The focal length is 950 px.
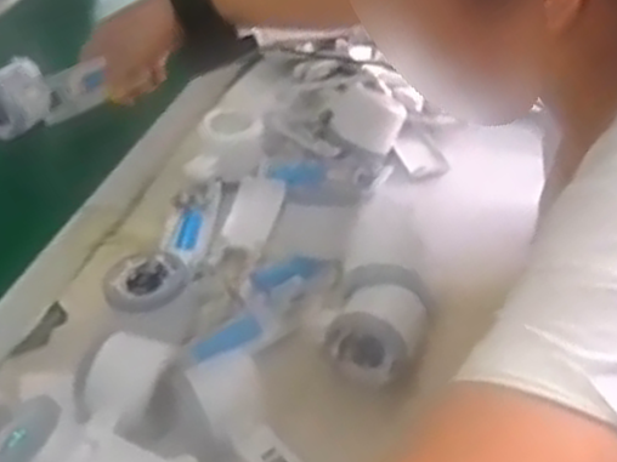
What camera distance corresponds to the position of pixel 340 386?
0.66 m

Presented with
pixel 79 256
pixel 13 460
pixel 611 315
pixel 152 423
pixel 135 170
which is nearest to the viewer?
pixel 611 315

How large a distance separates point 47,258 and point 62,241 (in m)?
0.02

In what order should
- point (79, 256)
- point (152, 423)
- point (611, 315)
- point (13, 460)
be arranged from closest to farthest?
point (611, 315)
point (13, 460)
point (152, 423)
point (79, 256)

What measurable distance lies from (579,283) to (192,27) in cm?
56.5

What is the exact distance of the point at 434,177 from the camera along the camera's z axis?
803 millimetres

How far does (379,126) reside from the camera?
82.0cm

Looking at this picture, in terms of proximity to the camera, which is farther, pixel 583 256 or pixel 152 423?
pixel 152 423

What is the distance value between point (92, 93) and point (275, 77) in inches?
6.77

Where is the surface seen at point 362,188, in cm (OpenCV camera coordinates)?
(4.5, -3.5, 78.9)

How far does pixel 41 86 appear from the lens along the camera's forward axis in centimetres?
89.0

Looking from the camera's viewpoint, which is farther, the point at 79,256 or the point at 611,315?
the point at 79,256

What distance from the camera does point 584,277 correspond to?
14.86 inches

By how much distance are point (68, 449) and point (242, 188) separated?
1.083ft

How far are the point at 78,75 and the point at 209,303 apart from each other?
11.43 inches

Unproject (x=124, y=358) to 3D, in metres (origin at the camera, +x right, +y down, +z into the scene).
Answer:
(-0.118, 0.082, 0.622)

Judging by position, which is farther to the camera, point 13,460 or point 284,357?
point 284,357

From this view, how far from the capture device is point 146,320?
2.256ft

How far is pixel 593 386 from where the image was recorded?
35.4 centimetres

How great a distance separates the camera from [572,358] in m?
0.36

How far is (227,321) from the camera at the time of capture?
68.6cm

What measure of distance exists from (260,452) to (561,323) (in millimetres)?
245

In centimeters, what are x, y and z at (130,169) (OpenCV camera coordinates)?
(-15.4, -5.3, 84.5)
